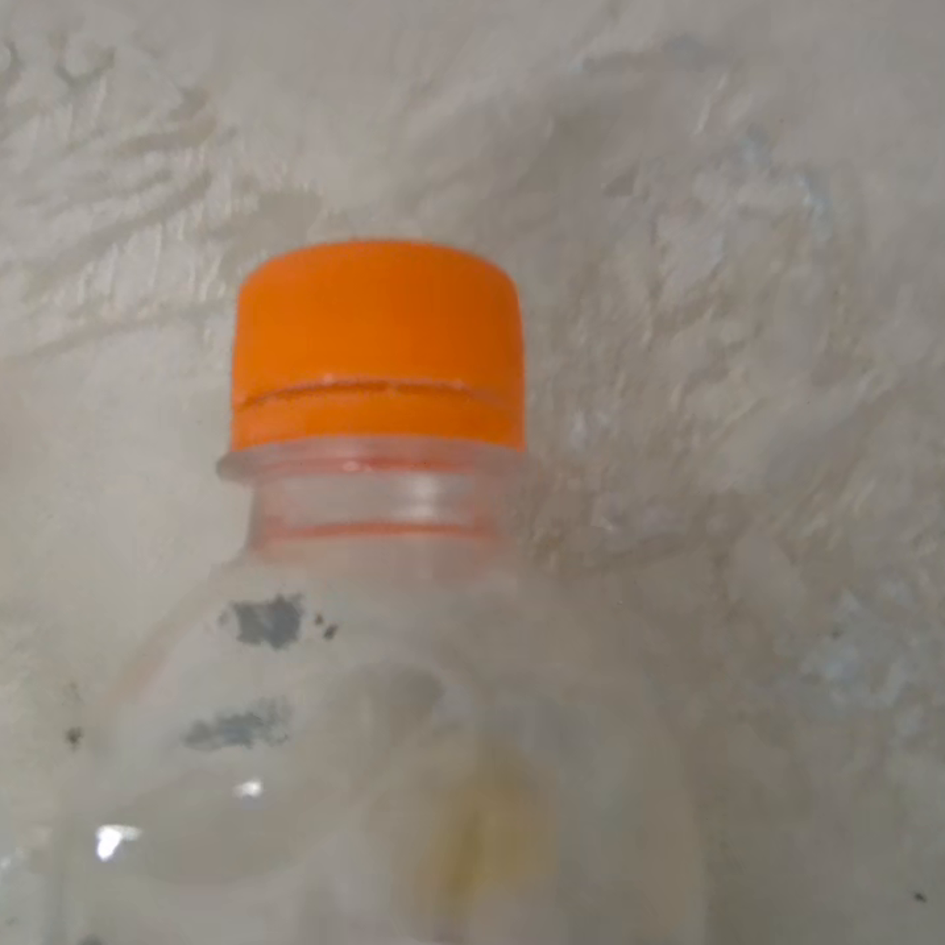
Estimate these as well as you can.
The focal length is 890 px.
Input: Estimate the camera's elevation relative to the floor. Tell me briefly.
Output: The lens's height over the floor is 0.134m.
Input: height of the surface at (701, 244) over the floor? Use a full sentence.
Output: Measured up from the floor, the surface at (701, 244) is at 0.000m.
